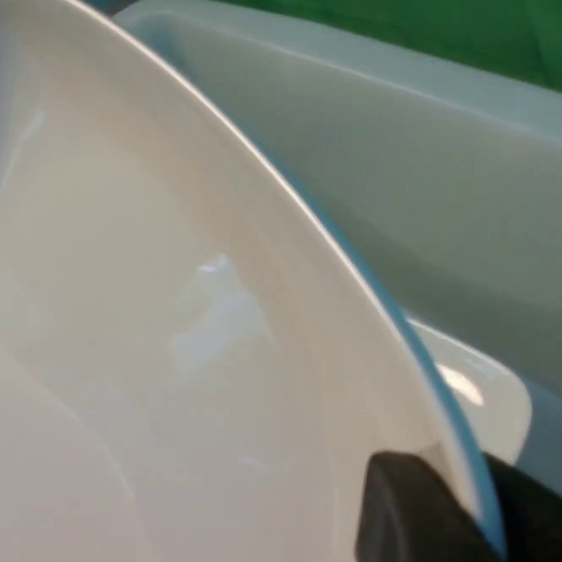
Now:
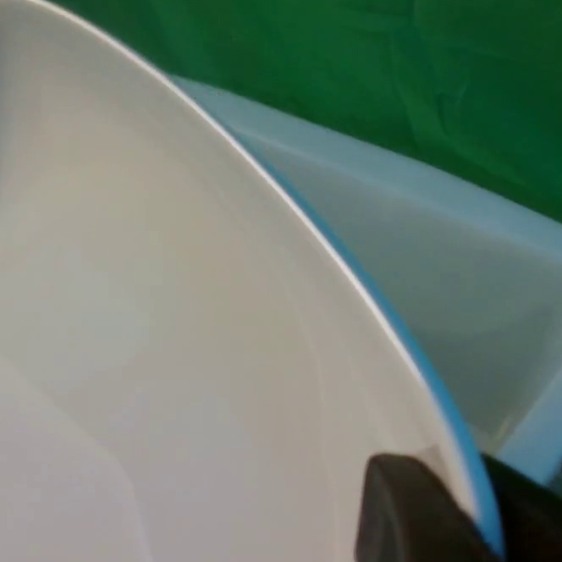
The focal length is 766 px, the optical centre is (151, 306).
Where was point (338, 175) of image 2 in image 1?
[446, 111]
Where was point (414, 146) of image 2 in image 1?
[544, 70]
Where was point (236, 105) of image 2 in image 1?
[326, 39]
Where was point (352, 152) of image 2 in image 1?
[464, 83]
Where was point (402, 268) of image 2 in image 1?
[527, 226]
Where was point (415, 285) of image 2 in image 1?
[545, 248]
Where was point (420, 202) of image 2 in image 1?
[549, 138]
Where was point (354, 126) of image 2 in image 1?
[468, 52]
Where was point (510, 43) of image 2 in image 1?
out of view
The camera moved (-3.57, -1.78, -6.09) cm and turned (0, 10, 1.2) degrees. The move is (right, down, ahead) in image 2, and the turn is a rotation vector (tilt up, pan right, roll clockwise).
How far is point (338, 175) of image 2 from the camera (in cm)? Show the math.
Match in image 1: (446, 111)
Lens distortion: small
With the camera's turn undone = (446, 111) rotated by (0, -10, -1.2) degrees = (297, 116)
Disparity in y = 116 - 175 = -59 px
Pixels from centre = 116 - 306 = -190 px
Depth = (focal length * move down - pixels from centre * move ahead) / disparity = (766 * (-1.78) - (-190) * (-6.09)) / (-59) = (-1363.48 - 1157.1) / (-59) = -2520.58 / (-59) = 42.7 cm
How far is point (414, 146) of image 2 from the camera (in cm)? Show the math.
Match in image 1: (544, 70)
Lens distortion: small
With the camera's turn undone = (544, 70) rotated by (0, -10, -1.2) degrees = (383, 80)
Disparity in y = 80 - 146 = -66 px
Pixels from centre = 80 - 306 = -226 px
Depth = (focal length * move down - pixels from centre * move ahead) / disparity = (766 * (-1.78) - (-226) * (-6.09)) / (-66) = (-1363.48 - 1376.34) / (-66) = -2739.82 / (-66) = 41.5 cm
